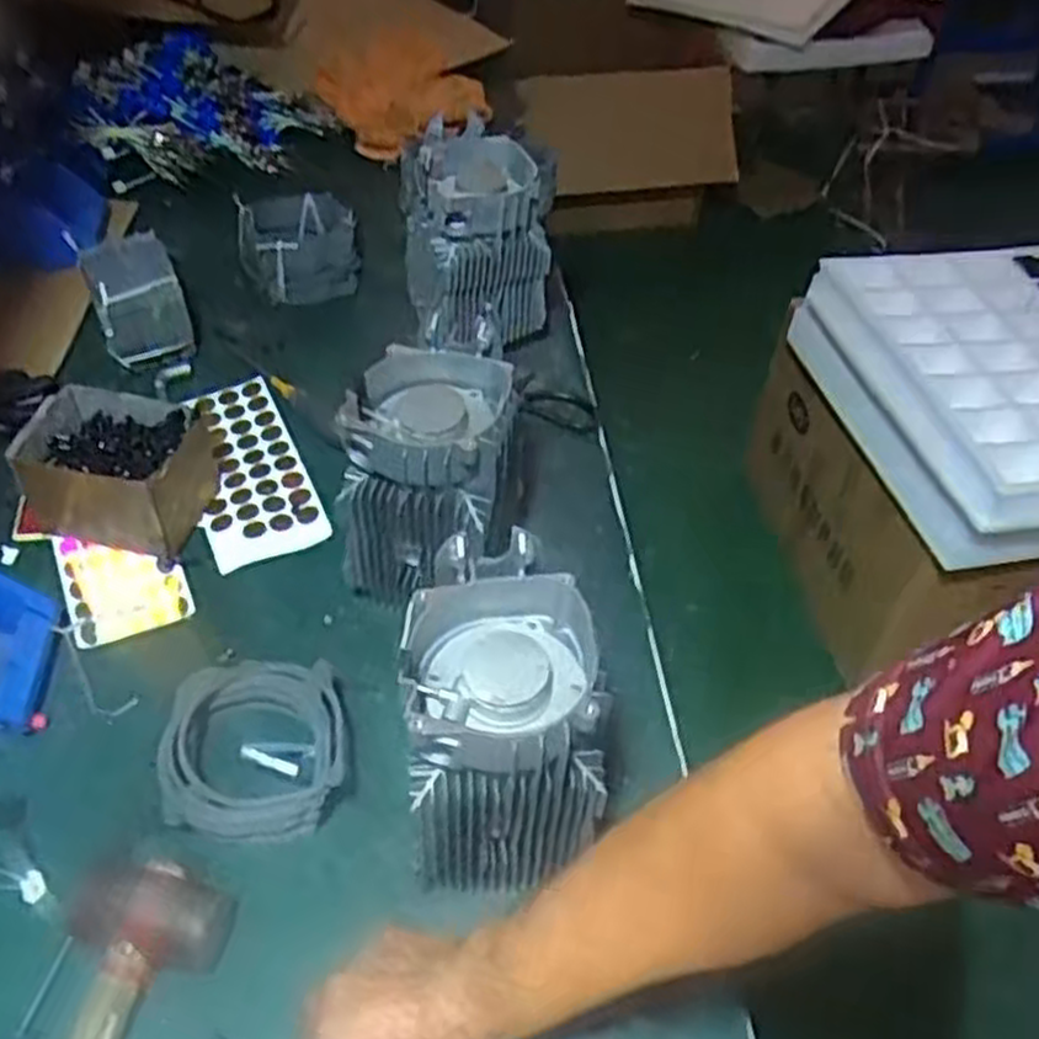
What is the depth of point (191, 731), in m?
0.656
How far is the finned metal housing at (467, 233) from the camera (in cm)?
98.8
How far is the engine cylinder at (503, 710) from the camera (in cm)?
62.9
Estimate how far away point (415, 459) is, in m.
0.716
